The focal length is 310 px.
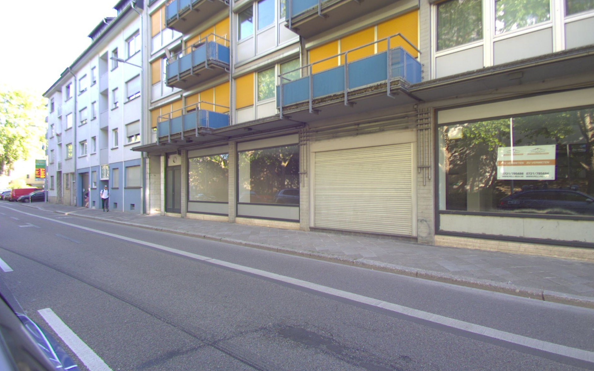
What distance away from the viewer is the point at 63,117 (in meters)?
32.0

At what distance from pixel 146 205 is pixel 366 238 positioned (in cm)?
1446

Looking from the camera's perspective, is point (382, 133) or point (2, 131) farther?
point (2, 131)

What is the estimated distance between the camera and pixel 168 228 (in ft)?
41.3

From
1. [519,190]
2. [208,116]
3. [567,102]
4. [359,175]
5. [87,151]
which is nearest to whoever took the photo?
[567,102]

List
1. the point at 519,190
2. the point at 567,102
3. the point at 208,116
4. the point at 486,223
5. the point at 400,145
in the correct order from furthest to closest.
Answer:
the point at 519,190 → the point at 208,116 → the point at 400,145 → the point at 486,223 → the point at 567,102

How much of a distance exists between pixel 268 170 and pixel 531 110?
15.1m

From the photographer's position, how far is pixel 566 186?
16.8m

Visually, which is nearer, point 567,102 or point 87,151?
point 567,102

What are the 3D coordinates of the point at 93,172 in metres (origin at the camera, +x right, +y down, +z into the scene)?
(-16.89, -1.01, 25.81)

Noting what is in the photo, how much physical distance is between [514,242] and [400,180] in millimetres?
2864

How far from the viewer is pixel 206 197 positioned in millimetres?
16568

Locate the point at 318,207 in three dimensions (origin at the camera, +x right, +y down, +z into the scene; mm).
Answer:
(700, 708, 10255)

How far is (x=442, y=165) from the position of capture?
26.7ft

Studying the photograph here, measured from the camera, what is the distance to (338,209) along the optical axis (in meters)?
9.73

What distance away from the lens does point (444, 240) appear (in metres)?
7.74

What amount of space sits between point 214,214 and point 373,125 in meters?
8.44

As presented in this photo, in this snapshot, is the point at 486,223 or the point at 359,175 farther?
the point at 359,175

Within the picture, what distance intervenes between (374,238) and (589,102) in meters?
5.37

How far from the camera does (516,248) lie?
6747 millimetres

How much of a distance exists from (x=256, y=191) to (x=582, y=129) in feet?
49.0

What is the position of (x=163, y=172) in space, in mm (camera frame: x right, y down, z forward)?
(-7338, -728, 17169)

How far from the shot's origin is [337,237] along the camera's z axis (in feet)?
30.7
